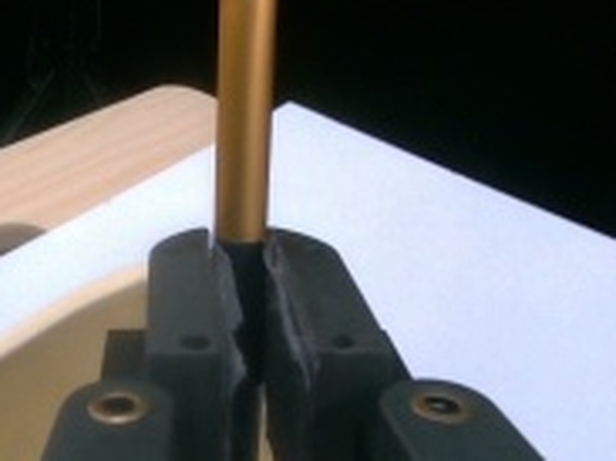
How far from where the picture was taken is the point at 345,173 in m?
0.466

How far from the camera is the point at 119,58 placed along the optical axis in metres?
1.256

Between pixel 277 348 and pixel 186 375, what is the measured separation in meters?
0.017

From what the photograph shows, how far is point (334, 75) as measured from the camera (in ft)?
3.232

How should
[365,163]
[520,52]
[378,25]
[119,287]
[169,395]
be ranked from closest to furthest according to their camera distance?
1. [169,395]
2. [119,287]
3. [365,163]
4. [520,52]
5. [378,25]

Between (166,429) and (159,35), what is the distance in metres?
1.193

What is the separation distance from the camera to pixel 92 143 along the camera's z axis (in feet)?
1.514

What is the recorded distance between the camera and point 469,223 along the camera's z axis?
45.2 centimetres

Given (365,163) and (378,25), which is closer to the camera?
(365,163)

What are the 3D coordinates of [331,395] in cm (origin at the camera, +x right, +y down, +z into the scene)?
(0.2, 1.7, 7.7)

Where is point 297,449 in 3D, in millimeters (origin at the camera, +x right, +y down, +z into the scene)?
(-1, 24, 80)

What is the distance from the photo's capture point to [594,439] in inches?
12.71

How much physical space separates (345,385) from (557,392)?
0.289 m

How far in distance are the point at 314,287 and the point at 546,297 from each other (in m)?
0.337

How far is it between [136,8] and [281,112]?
0.776 m

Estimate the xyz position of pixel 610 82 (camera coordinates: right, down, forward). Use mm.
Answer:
(304, -152, 823)

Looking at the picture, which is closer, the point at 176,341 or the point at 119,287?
the point at 176,341

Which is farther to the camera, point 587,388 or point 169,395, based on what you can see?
point 587,388

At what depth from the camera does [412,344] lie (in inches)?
13.51

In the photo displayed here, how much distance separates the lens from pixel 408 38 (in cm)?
91.4

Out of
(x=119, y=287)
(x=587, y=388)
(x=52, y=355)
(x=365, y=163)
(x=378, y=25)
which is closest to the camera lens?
(x=52, y=355)

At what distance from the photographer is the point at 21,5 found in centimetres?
125.5

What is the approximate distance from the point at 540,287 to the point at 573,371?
6.4 centimetres
